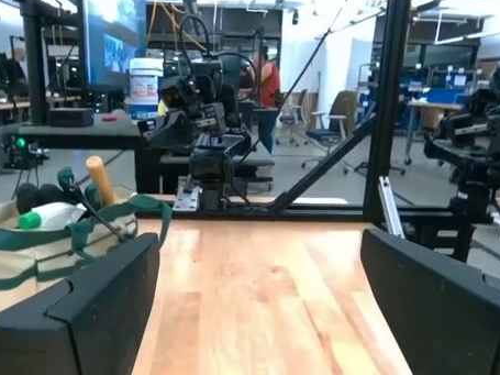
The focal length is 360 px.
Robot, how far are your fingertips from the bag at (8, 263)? About 11.1 inches
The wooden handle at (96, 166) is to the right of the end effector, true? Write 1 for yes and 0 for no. 0
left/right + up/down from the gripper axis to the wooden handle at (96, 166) 5.5 inches to the left, 2.1 inches down
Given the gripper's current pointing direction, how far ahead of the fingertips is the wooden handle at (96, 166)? About 9.5 inches
